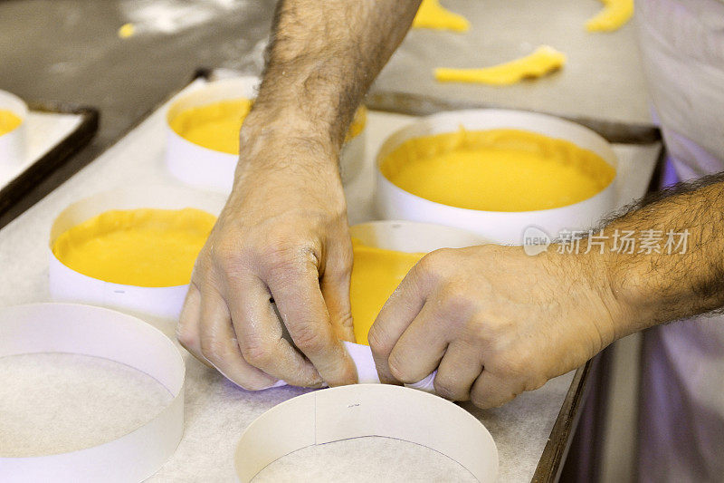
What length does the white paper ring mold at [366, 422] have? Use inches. ~6.1 in
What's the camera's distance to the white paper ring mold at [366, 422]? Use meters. ~0.800 m
